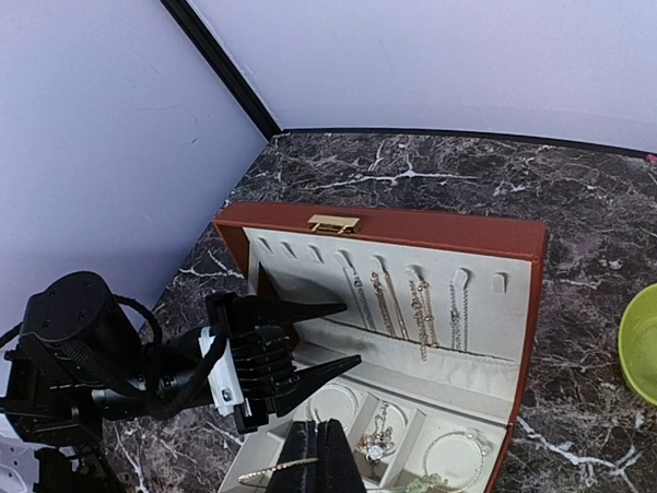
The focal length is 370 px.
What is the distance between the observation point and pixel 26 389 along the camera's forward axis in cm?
20.3

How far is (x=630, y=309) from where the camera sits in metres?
0.25

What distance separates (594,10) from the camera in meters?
0.29

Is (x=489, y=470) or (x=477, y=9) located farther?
(x=477, y=9)

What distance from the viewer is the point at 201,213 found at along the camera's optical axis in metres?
0.74

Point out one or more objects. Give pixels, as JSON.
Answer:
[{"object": "thin gold chain", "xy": [268, 470]}]

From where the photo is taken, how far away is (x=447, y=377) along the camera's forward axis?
279 millimetres

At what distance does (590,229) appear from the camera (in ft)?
1.17

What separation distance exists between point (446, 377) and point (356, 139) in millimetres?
464

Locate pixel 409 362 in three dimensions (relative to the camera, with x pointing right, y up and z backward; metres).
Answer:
(0.067, -0.095, -0.294)

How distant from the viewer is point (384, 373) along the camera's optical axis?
31.9 centimetres

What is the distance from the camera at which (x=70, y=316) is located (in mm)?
180

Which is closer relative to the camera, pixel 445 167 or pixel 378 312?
pixel 378 312

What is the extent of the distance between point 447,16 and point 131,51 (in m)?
0.53

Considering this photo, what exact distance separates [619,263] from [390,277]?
0.937ft

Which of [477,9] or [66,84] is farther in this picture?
[66,84]

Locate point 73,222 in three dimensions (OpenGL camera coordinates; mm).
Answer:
(-431, 41, -533)

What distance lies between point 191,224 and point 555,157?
0.66 meters
